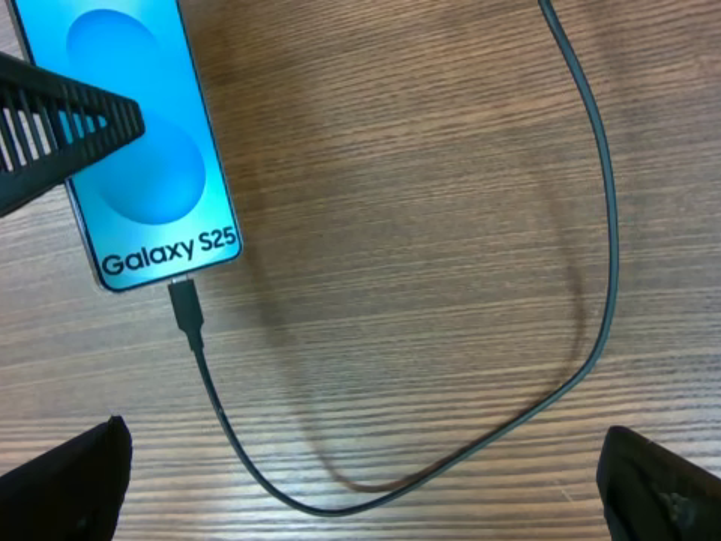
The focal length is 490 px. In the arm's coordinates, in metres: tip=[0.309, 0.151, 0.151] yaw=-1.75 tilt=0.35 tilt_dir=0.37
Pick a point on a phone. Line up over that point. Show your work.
Phone: at (150, 200)
Going straight down, the gripper lands at: (424, 295)
Gap right in the image ~ -0.116 m
Gap up in the image ~ 0.048 m
Image right, in the arm's axes = (cos(yaw), sin(yaw)) = (cos(-1.75), sin(-1.75)) = (-0.178, -0.984)
Image up, in the arm's axes = (-sin(yaw), cos(yaw)) = (0.984, -0.178)
Move = gap right * image right + gap up * image up = -0.116 * (-0.178, -0.984) + 0.048 * (0.984, -0.178) = (0.068, 0.106) m
New position = tip + move = (0.309, 0.151) + (0.068, 0.106) = (0.377, 0.257) m
Distance to move = sqrt(0.068**2 + 0.106**2) = 0.126 m
Lined up to begin with (within 0.02 m)? 0.126 >= 0.02, so no
